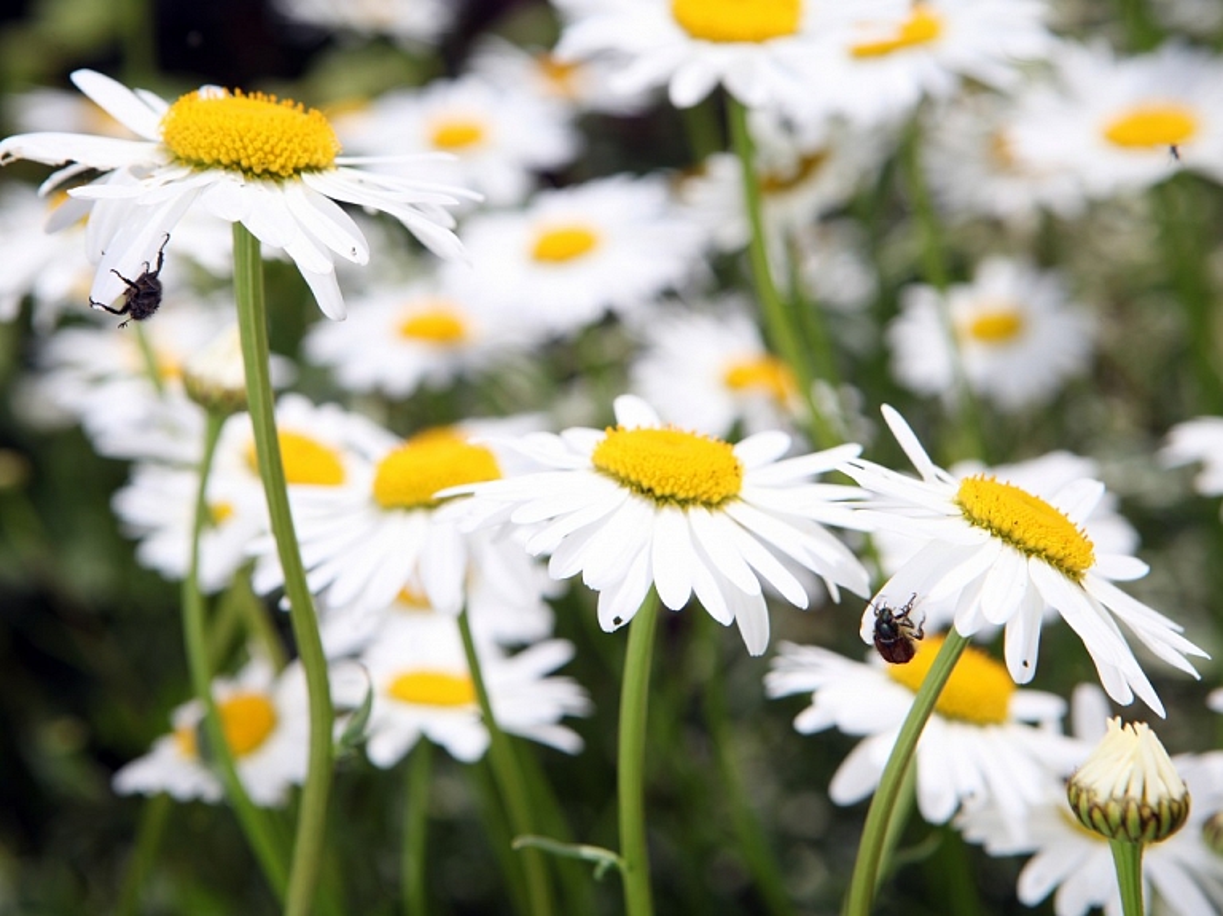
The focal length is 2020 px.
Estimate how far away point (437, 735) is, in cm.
33.8
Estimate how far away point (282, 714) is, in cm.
37.0
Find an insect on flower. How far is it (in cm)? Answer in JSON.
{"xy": [139, 292], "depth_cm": 27.0}
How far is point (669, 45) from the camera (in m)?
0.388
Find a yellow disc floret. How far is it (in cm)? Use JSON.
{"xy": [249, 134], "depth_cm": 26.8}
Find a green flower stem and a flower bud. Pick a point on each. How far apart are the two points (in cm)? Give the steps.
Green flower stem: at (203, 688), depth ≈ 30.8 cm
Flower bud: at (1129, 787), depth ≈ 25.2 cm
Gap across the image ≈ 12.7 cm
Depth gap = 30.8 − 25.2 = 5.6 cm
Distance = √(gap across the image² + depth gap²) = √(12.7² + 5.6²) = 13.9 cm
